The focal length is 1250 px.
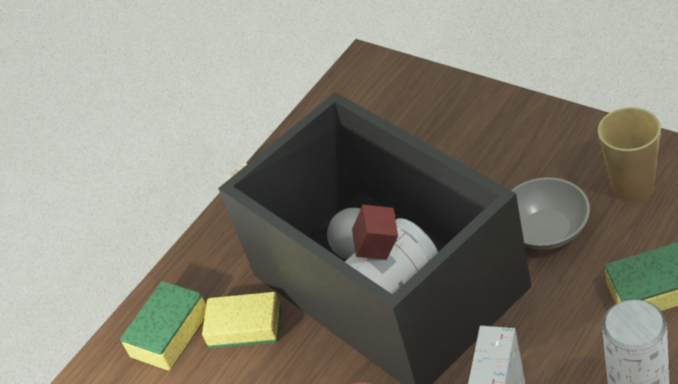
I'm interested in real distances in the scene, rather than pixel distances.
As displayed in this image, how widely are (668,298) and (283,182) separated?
486 mm

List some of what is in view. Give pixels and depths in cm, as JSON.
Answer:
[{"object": "sponge", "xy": [165, 325], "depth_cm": 155.2}, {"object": "cup", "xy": [630, 164], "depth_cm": 151.4}]

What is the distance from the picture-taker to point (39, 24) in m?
3.298

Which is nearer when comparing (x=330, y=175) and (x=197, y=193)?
(x=330, y=175)

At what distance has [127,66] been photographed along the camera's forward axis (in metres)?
3.096

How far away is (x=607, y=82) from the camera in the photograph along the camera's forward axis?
2.703 m

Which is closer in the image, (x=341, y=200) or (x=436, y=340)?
(x=436, y=340)

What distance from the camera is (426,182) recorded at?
4.982ft

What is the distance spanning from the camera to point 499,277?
1455mm

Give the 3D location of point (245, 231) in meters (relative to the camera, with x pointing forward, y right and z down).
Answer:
(1.537, -0.115, 0.049)

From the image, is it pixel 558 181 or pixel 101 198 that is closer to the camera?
pixel 558 181

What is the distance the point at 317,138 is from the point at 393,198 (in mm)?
132

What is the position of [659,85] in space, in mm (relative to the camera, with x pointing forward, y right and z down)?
(2663, 682, -227)

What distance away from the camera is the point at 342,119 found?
1.583m

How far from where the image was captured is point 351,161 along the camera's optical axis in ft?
5.387

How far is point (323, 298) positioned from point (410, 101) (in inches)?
16.53

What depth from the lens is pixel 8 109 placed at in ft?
10.116

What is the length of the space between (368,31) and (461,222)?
1.533m
